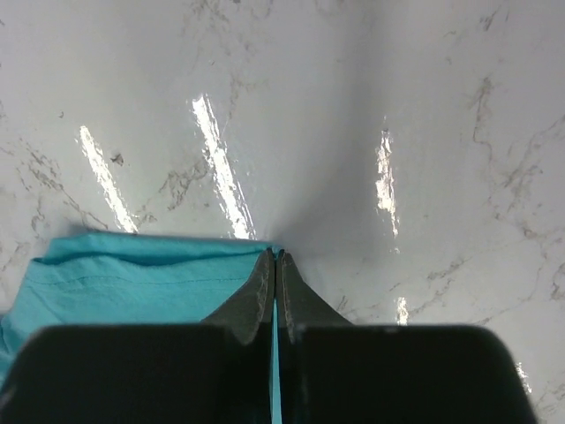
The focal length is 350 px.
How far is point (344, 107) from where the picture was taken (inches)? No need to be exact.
5
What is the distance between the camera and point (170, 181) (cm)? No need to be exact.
15
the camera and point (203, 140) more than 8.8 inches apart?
no
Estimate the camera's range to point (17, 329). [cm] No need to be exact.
20
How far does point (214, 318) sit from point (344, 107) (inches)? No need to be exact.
3
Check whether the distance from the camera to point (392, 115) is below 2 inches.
no
